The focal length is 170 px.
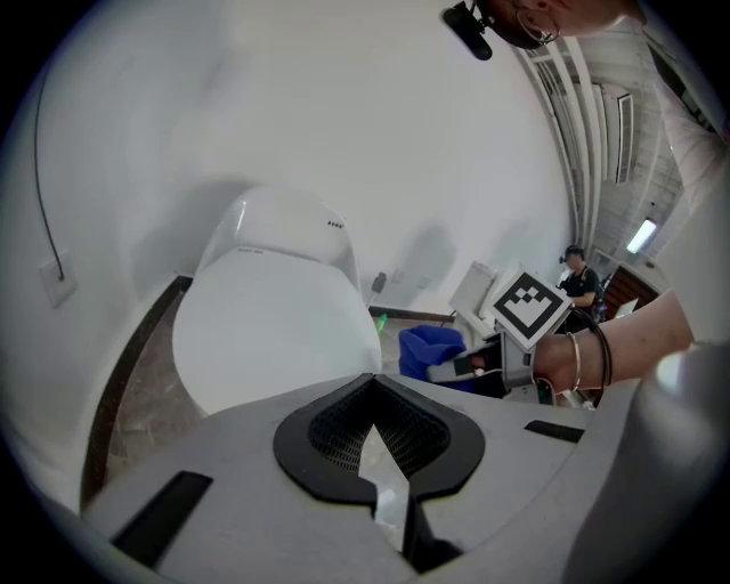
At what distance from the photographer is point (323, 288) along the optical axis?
404mm

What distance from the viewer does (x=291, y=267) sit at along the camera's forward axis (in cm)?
40.6

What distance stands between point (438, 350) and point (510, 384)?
0.293 feet

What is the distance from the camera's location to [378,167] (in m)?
0.733

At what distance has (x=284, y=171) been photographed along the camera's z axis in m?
0.601

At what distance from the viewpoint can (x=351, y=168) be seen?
69.6 cm

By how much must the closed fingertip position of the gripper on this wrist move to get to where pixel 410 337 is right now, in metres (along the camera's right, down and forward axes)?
(0.050, 0.012, 0.124)

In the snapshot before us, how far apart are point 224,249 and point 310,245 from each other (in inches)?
9.69

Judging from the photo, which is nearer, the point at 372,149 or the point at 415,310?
the point at 372,149

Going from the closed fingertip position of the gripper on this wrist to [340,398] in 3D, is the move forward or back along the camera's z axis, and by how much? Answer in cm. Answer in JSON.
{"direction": "back", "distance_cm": 3.6}

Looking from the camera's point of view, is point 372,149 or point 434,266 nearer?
point 372,149

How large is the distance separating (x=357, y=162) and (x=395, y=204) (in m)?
0.298

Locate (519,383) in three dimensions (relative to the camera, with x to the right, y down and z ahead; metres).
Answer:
(0.144, 0.089, 0.121)

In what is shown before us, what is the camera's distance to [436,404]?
68mm

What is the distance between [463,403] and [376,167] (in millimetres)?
933

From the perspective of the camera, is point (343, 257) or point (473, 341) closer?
point (343, 257)

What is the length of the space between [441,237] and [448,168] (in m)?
0.457

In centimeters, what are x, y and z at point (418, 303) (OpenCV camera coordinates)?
(40.6, 10.9, 139.3)

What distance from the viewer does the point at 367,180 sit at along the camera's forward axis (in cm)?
75.4

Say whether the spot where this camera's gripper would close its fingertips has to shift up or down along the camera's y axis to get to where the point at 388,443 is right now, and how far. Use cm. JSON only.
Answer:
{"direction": "down", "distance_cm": 4.2}

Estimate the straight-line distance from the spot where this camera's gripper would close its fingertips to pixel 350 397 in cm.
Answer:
3.4

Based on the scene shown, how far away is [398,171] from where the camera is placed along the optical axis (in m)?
0.779

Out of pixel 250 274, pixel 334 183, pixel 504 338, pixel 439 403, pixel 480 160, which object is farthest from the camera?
pixel 480 160

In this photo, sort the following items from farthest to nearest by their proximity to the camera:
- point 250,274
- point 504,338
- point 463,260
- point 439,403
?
point 463,260, point 250,274, point 504,338, point 439,403

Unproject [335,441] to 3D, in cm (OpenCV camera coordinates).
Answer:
(-1.6, 7.5, 6.8)

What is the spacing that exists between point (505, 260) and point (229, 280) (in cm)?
229.1

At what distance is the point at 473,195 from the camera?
1025mm
